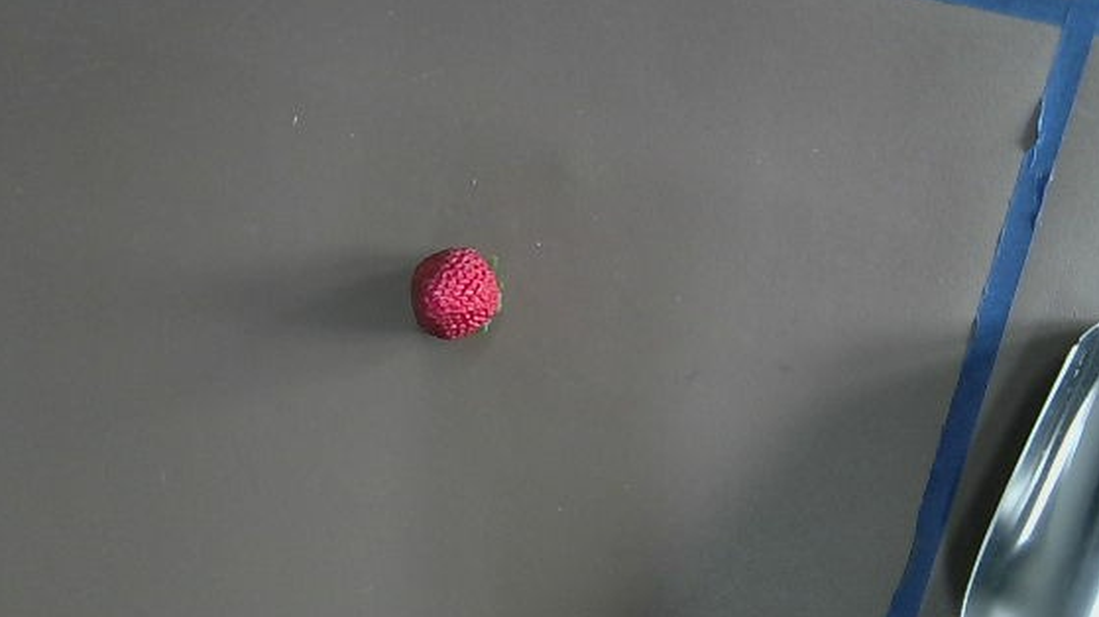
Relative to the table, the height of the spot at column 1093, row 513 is 0.6 inches.
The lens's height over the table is 12.5 inches.
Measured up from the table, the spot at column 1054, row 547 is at 0.7 inches.
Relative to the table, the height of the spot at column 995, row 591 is 0.7 inches.
